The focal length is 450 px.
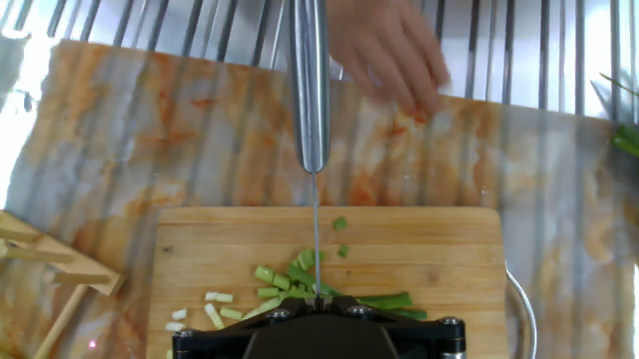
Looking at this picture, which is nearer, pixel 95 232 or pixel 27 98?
pixel 95 232

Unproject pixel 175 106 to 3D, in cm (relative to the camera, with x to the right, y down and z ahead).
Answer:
(-16.4, -8.8, 50.1)

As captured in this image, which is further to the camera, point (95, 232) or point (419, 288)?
point (95, 232)

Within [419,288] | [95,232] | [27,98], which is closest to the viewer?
[419,288]

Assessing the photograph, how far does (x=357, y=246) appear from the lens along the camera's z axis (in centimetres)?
44.3

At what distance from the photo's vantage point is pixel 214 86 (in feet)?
1.662

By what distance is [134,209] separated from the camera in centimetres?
47.1

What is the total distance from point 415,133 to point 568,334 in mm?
249

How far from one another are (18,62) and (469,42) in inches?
20.39

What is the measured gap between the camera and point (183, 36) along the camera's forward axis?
52.4 centimetres

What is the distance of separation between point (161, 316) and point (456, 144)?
1.135ft

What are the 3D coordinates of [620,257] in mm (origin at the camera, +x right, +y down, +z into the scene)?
(299, 72, 454)

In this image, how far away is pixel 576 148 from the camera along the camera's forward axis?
1.589ft

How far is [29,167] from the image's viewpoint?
48.3 cm

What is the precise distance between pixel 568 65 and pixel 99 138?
0.527 m

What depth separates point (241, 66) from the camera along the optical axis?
0.513 meters

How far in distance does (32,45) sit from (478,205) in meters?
0.534

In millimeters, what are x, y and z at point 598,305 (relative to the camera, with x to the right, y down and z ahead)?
(270, 117, 443)

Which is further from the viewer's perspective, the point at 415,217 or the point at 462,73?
the point at 462,73

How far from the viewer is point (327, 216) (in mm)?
451

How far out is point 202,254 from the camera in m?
0.441

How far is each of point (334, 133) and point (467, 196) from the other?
156 millimetres

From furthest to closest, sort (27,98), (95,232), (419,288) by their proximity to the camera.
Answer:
(27,98) → (95,232) → (419,288)
